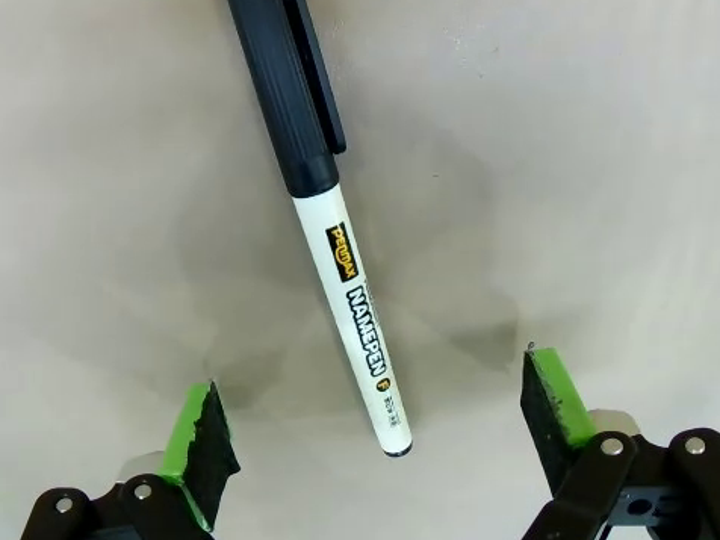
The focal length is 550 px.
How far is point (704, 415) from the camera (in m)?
0.170
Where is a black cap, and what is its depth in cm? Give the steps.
Location: (266, 0)
Endpoints: (256, 90), (324, 69)
Size in pixels = √((324 - 256)² + (90 - 69)²) = 71 px
Actual size ≈ 1.5 cm
Distance = focal length × actual size / size in pixels = 550 × 1.5 / 71 = 11.6 cm
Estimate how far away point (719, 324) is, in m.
0.154
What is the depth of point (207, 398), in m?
0.126
